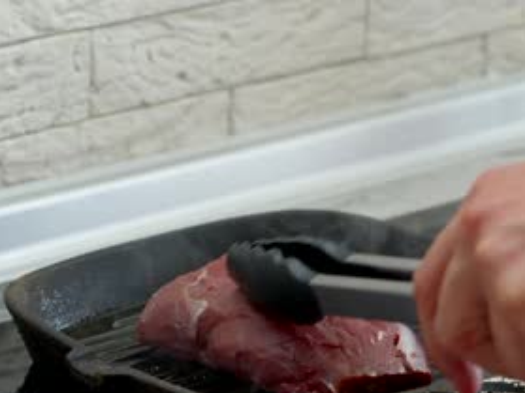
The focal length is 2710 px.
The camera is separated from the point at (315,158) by 1.93 m.
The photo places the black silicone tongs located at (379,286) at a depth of 1.40 m.
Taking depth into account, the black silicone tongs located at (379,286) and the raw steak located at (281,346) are 0.10 m apart.
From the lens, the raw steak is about 1.48 m away.
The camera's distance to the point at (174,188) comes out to 1.84 m.
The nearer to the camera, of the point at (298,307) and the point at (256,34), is the point at (298,307).
